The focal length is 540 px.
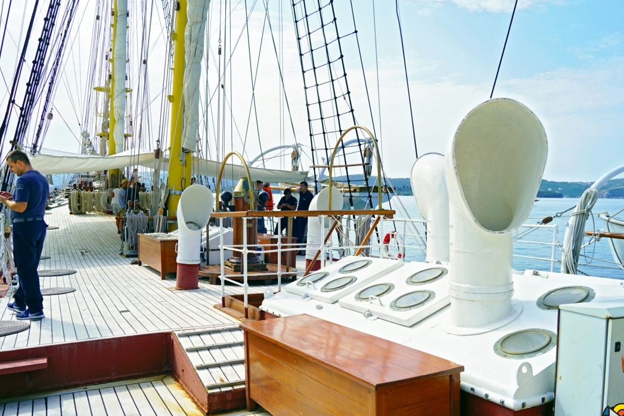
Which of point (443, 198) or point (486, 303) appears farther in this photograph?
point (443, 198)

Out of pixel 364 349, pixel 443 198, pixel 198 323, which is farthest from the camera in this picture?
pixel 443 198

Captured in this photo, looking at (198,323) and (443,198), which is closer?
(198,323)

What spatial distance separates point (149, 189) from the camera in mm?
18852

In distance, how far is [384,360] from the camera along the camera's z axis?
271 centimetres

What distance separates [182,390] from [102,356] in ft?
2.50

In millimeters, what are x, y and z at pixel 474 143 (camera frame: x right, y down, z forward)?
(966, -386, 3228)

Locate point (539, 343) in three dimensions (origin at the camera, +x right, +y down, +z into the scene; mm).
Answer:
(1157, 688, 2760)

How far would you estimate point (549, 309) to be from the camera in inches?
124

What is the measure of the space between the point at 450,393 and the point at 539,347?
529 mm

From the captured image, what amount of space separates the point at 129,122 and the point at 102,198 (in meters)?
5.08

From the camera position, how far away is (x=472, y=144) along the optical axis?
127 inches

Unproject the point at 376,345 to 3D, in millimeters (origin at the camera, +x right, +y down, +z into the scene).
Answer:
(366, 777, 3044)

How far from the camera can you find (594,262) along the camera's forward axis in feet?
85.6

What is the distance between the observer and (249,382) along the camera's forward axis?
3612 millimetres

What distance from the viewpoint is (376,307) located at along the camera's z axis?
3820mm

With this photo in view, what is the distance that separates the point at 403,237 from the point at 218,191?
2.41m

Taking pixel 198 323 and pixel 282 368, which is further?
pixel 198 323

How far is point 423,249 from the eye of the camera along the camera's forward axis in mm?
7300

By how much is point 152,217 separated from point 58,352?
7221mm

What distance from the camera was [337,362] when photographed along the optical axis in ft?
8.81

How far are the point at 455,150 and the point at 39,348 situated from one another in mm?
3391

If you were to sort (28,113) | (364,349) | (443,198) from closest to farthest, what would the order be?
(364,349), (443,198), (28,113)
